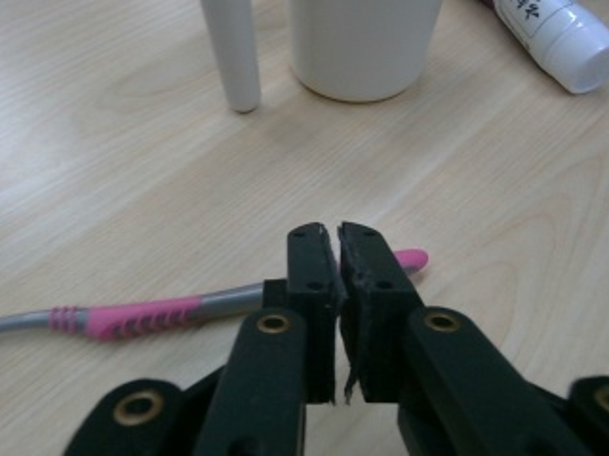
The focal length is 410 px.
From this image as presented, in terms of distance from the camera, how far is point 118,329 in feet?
0.441

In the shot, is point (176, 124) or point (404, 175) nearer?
point (404, 175)

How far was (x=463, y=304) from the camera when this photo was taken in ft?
0.474

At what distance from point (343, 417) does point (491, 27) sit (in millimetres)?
242

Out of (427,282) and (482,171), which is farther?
(482,171)

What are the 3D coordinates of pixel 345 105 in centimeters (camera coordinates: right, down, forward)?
(2.0, -6.1, 20.6)

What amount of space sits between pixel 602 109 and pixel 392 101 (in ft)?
0.338

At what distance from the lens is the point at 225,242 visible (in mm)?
160

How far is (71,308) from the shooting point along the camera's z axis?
137 mm

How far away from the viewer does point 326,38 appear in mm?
177

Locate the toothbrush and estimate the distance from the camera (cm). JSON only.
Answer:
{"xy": [141, 316], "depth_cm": 13.5}

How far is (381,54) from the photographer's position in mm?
180

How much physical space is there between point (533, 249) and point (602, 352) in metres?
0.041

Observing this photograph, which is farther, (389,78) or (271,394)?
(389,78)

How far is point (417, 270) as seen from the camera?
5.97 inches

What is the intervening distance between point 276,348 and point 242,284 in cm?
8.7

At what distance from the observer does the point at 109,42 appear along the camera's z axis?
24.3 cm

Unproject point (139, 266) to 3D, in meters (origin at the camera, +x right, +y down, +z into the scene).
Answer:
(-0.062, 0.015, 0.154)
